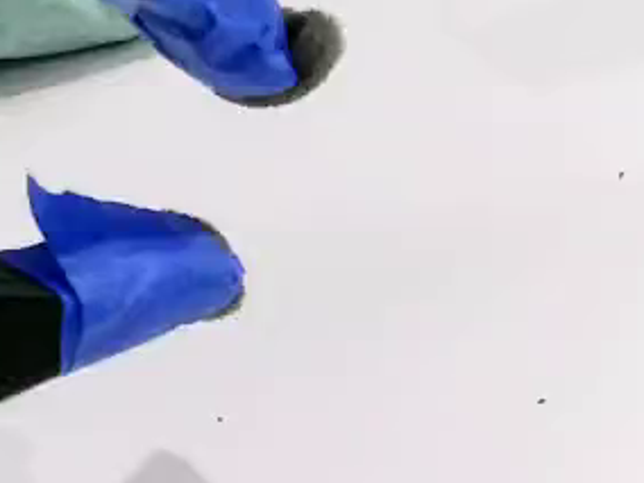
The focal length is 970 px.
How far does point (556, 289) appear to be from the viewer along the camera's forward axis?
0.603ft

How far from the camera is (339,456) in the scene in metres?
0.152

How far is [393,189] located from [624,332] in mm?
60

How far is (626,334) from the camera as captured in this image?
17.4 cm

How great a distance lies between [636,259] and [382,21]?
11.3 cm

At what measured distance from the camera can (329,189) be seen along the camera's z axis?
20.8cm

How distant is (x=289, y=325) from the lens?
6.90 inches

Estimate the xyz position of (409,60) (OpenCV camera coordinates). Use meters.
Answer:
(0.022, -0.051, 0.252)

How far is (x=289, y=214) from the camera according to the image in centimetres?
20.0

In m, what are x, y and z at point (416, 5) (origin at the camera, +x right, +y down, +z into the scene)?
(0.026, -0.072, 0.275)

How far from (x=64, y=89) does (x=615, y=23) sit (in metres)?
0.146

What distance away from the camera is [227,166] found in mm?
213

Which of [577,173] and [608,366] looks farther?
[577,173]

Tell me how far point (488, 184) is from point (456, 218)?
0.014 metres

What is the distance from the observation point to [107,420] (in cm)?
15.7

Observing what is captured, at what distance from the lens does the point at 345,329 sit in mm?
174

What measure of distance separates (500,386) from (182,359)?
55mm

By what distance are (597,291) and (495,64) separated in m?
0.090

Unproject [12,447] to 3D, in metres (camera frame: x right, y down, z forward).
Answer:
(-0.049, 0.036, 0.153)
